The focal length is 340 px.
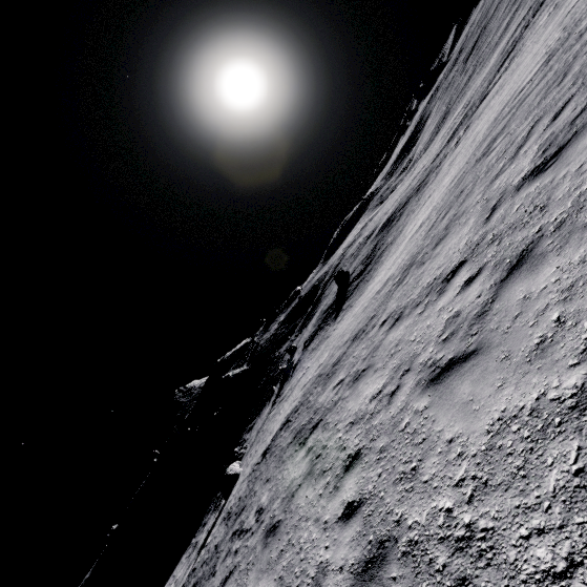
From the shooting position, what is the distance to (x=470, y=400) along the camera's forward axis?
371 centimetres

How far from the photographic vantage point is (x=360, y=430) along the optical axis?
618 cm

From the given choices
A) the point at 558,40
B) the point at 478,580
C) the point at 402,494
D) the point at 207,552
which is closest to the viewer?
the point at 478,580

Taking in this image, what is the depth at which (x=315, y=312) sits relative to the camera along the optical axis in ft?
128

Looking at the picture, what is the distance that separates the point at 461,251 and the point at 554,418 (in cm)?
516

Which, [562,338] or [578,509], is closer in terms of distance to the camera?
[578,509]

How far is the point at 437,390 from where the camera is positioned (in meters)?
4.52

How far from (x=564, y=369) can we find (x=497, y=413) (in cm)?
72

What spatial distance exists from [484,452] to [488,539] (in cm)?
75

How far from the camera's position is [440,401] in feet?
14.0

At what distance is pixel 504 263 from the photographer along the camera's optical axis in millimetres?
5000

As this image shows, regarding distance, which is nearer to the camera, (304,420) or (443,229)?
(443,229)

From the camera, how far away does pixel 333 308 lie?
28341 mm

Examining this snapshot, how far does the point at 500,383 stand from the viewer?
3.44 m

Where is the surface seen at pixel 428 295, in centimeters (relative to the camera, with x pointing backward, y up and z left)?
(-738, -6, -295)

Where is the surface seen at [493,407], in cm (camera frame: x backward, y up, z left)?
(-332, -114, -197)

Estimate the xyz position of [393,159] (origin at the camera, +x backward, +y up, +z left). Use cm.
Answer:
(-7649, 2983, -2226)

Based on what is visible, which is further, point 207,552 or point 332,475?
point 207,552

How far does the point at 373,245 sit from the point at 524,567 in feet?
90.2

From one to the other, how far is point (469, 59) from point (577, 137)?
52.0 metres

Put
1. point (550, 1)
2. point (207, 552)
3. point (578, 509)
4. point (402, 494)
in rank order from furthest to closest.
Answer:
point (550, 1) → point (207, 552) → point (402, 494) → point (578, 509)

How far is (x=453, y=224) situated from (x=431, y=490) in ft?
25.0

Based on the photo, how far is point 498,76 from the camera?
2200 centimetres
